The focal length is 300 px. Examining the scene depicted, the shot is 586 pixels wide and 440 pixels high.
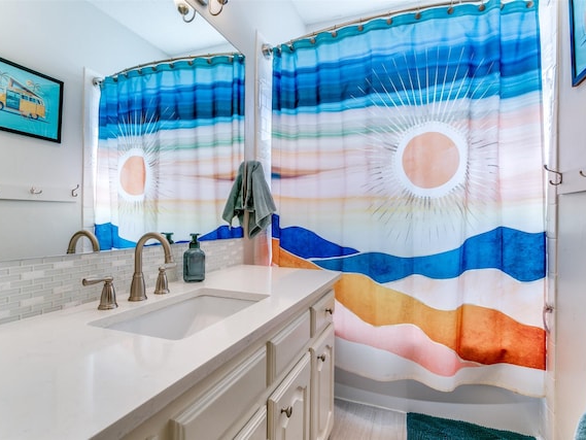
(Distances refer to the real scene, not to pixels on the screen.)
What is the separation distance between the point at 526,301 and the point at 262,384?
4.39 ft

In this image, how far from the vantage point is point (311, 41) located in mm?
1738

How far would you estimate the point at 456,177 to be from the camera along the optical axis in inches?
58.4

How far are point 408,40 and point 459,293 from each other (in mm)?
1333

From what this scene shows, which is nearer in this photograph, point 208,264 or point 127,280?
point 127,280

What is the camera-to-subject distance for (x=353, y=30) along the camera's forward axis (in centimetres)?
165

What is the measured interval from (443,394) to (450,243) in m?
0.86

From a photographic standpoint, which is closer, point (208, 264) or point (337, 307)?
point (208, 264)

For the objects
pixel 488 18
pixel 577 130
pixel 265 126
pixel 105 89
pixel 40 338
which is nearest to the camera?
pixel 40 338

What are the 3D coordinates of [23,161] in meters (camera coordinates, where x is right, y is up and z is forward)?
(-0.67, 0.15, 0.75)

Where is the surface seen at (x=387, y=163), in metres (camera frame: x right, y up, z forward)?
(0.51, 0.31, 1.60)

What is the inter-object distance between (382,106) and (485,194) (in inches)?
27.0

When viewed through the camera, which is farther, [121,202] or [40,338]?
[121,202]

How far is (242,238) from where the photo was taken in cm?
169

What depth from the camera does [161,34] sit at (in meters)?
1.16

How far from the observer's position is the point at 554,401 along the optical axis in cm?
133

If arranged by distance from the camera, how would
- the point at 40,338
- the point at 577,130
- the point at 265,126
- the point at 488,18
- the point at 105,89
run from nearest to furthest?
the point at 40,338 < the point at 105,89 < the point at 577,130 < the point at 488,18 < the point at 265,126

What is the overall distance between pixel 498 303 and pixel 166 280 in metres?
1.50

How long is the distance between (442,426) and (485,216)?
1.13 meters

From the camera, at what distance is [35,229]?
2.59 ft

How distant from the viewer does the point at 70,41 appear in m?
0.85

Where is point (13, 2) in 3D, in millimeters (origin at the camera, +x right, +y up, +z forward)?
(-672, 523, 732)

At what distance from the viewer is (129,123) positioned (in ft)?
3.50
